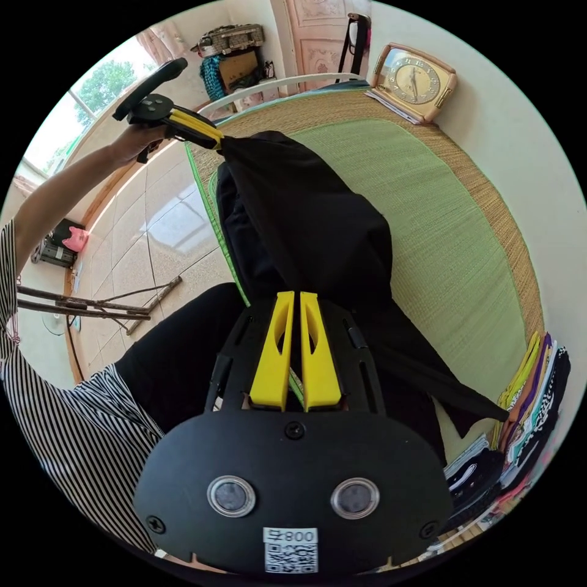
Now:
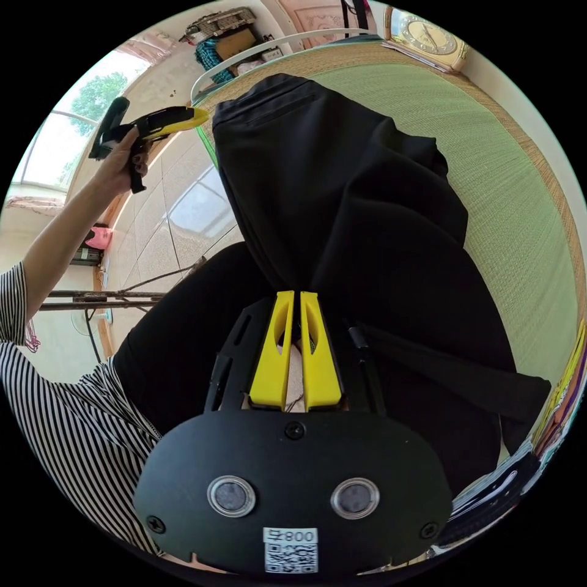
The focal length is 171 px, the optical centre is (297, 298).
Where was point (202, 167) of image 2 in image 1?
[185, 187]
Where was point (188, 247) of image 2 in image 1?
[164, 265]
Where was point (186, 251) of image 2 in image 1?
[163, 269]
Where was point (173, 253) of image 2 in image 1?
[150, 269]
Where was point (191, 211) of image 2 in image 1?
[170, 230]
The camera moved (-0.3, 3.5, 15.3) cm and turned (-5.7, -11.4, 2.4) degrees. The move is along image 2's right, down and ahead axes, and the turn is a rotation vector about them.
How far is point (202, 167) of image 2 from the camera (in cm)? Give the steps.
Match in image 1: (185, 187)
Lens distortion: too large to triangulate
Depth ≈ 101.1 cm
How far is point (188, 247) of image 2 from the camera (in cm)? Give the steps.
Match in image 1: (164, 265)
Lens distortion: too large to triangulate
Depth ≈ 104.5 cm
